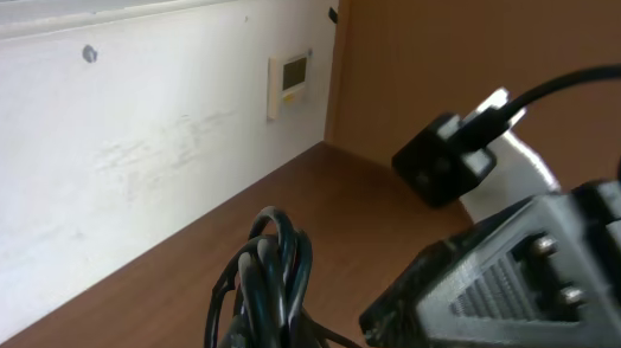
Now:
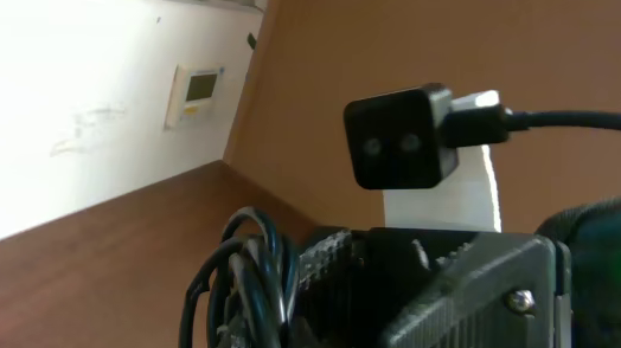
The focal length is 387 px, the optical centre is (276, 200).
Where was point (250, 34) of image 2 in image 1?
[330, 8]
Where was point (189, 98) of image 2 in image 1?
[284, 87]
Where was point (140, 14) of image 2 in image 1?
[231, 18]
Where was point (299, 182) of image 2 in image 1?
hidden
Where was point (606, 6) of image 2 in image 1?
out of view
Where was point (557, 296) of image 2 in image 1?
moved
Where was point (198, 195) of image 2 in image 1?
[309, 179]
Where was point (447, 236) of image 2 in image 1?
moved
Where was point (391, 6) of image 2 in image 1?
out of view
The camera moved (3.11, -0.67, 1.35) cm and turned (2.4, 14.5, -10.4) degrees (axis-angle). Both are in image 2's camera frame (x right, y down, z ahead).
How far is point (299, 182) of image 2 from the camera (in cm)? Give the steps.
Match in image 1: hidden, so can't triangulate
Depth by eye ≈ 91.8 cm
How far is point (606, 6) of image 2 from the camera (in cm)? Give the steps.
Match in image 1: out of view, so can't triangulate
Depth by eye ≈ 56.3 cm
